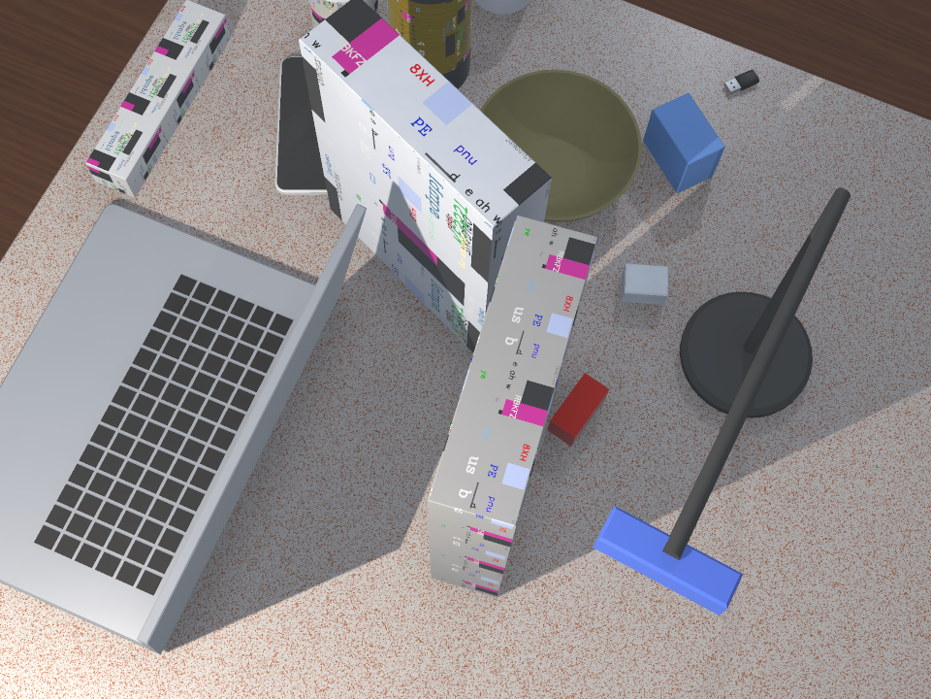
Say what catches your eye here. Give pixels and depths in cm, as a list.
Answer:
- block (645, 283): 111.2 cm
- box (505, 404): 79.7 cm

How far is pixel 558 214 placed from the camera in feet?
3.75

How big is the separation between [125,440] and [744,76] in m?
0.67

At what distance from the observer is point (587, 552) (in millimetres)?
1053

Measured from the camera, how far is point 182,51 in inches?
46.00

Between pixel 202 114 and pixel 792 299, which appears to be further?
pixel 202 114

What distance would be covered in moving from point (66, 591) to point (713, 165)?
0.68m

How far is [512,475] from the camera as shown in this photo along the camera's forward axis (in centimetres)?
78.1

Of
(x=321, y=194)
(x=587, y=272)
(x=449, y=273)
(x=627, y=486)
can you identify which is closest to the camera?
(x=587, y=272)

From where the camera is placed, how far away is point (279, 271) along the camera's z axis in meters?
1.12

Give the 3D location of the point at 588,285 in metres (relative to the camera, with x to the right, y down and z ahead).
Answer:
(0.112, -0.058, 1.136)

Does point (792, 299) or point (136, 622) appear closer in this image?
point (792, 299)

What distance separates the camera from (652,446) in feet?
3.56

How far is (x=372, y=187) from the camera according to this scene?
1006 millimetres

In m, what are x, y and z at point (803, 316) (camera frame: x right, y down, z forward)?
(0.306, -0.030, 1.129)

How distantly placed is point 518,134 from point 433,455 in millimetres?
320

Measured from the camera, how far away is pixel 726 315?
1.11 meters

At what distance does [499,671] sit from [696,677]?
0.528ft
